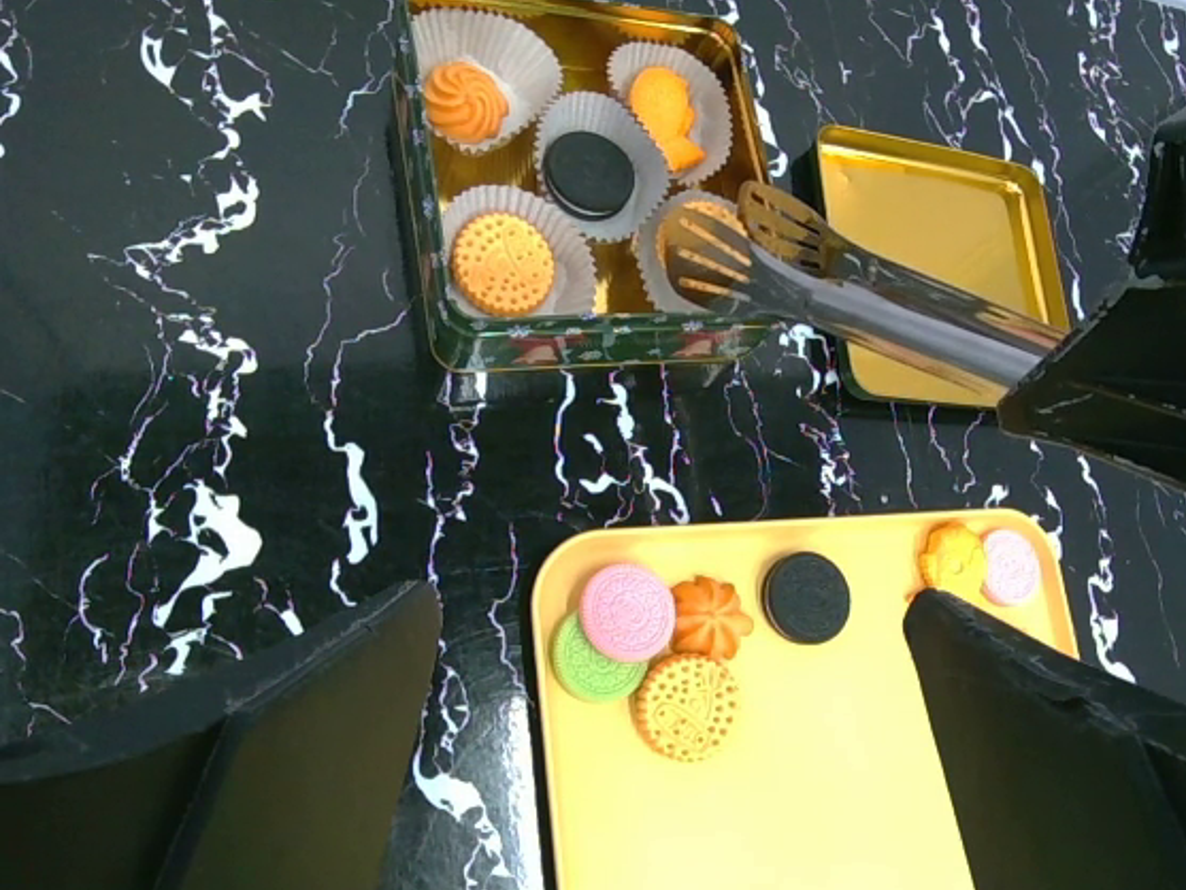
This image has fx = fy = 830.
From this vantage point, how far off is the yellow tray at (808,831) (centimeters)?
I'd say 39.3 cm.
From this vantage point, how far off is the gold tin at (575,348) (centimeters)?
I'd say 38.3 cm.
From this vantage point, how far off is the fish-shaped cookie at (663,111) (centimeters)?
I'd say 43.9 cm.
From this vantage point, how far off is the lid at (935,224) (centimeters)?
I'd say 52.8 cm.
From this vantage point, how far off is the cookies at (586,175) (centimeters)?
I'd say 41.5 cm.
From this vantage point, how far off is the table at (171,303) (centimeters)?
I'd say 34.5 cm.
